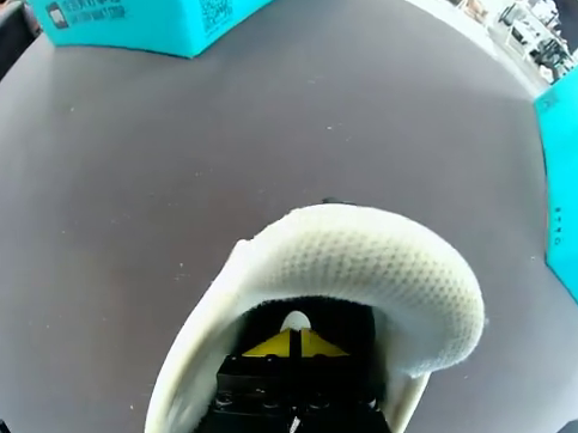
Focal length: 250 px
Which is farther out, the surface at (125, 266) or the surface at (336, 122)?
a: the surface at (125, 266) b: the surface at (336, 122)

b

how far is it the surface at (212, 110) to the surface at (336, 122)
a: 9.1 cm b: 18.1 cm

a

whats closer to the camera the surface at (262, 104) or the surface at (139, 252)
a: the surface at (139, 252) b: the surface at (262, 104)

a

